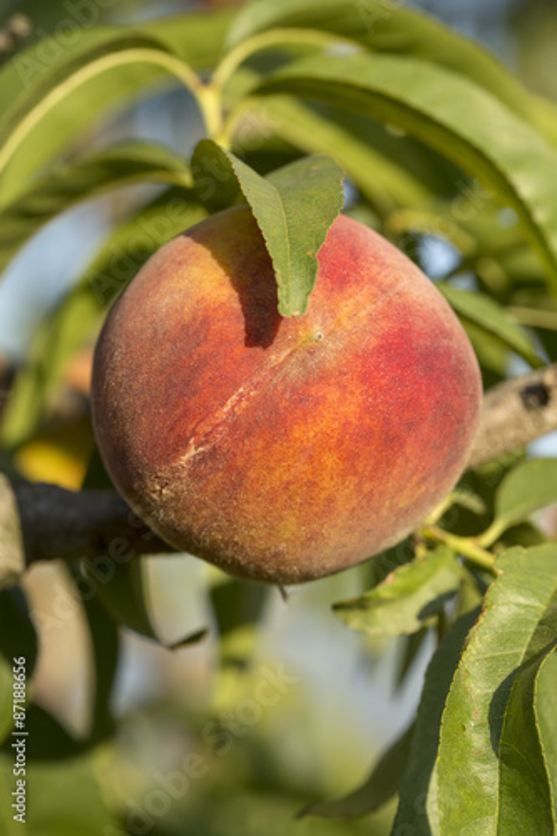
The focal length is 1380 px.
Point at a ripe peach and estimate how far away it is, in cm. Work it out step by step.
Location: (283, 402)
Edge pixels: (96, 378), (474, 425)
Size in pixels = √((474 − 96)² + (425 − 378)²) = 381 px
Real size ≈ 7.2 cm
Depth = focal length × real size / size in pixels = 1380 × 7.2 / 381 = 26.1 cm
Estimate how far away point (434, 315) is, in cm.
27.2
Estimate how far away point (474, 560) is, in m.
0.306
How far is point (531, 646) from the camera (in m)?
0.251
